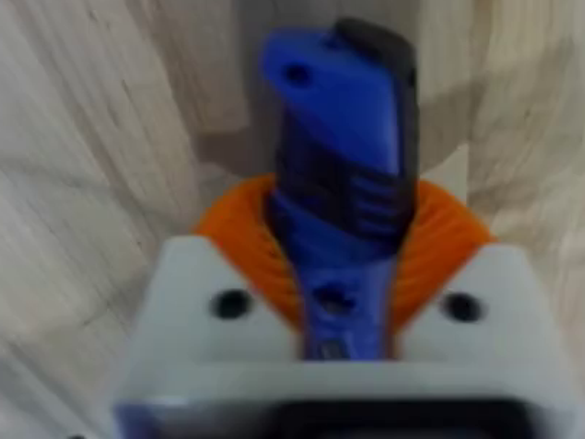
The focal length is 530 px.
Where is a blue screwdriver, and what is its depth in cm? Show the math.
Location: (342, 135)
Opposite edges: (269, 192), (415, 188)
Span in pixels = √((415 − 269)² + (192 − 188)²) = 146 px
Actual span ≈ 4.9 cm
Distance from the camera = focal length × actual span / span in pixels = 530 × 4.9 / 146 = 17.8 cm
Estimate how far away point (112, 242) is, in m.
0.221
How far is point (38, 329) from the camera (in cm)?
25.1
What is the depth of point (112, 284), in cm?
23.7
